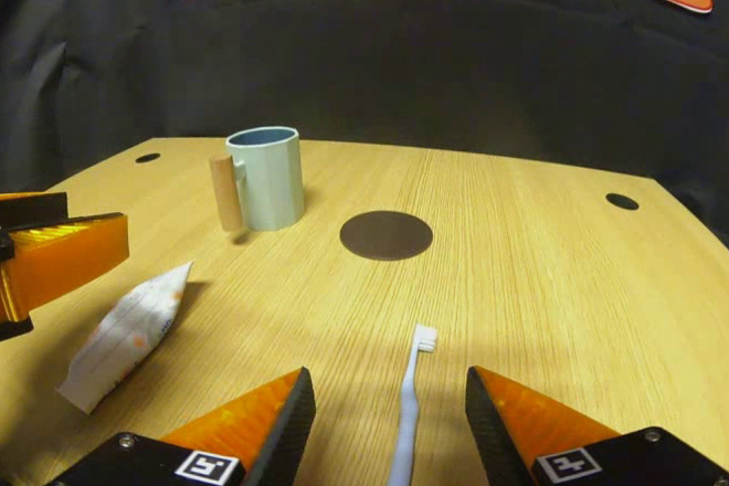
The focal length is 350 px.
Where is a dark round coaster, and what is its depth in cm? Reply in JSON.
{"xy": [384, 235], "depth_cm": 34.9}
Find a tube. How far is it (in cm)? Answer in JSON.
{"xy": [120, 336], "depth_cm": 17.8}
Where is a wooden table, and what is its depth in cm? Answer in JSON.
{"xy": [558, 292], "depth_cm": 27.2}
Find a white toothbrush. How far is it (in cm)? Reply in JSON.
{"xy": [403, 435], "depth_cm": 15.8}
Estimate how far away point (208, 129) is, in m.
0.68
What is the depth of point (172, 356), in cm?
19.7
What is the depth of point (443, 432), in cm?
16.3
